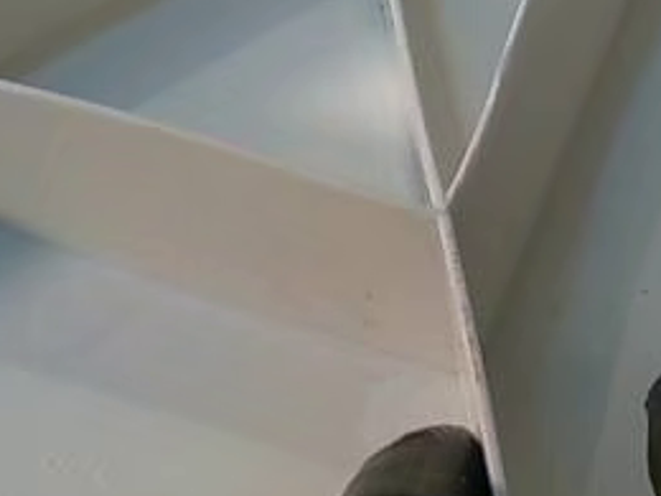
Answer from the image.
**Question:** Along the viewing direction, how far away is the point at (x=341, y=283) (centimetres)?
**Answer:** 11.9 centimetres

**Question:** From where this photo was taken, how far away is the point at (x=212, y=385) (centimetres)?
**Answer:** 12.9 centimetres

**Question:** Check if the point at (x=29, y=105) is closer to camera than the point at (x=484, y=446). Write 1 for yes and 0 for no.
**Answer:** 0

